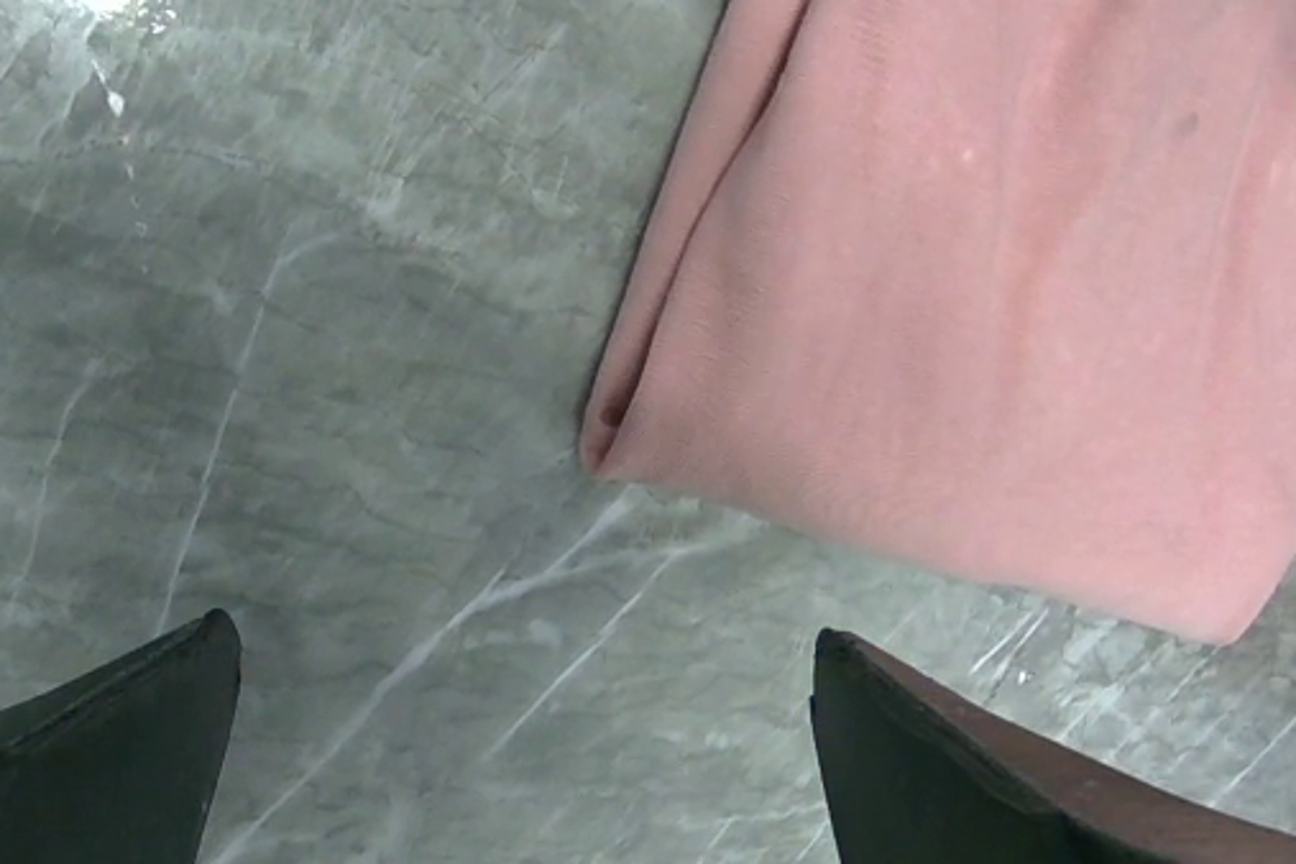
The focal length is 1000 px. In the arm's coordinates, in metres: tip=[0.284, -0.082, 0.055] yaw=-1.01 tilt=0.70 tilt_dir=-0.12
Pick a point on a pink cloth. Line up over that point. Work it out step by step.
Pink cloth: at (1005, 285)
Spot straight below the gripper: (419, 546)
Gap right in the image ≈ 0.118 m
Gap up in the image ≈ 0.044 m
Image right, in the arm's axes = (cos(yaw), sin(yaw)) = (cos(-1.01), sin(-1.01)) = (0.532, -0.847)
Image up, in the arm's axes = (-sin(yaw), cos(yaw)) = (0.847, 0.532)
Move = gap right × image right + gap up × image up = 0.118 × (0.532, -0.847) + 0.044 × (0.847, 0.532) = (0.100, -0.077) m
Goal = tip + move = (0.284, -0.082) + (0.100, -0.077) = (0.384, -0.159) m
Distance to move = √(0.100² + (-0.077)²) = 0.126 m
Lined up already (within 0.02 m)? 0.126 ≥ 0.02, so no
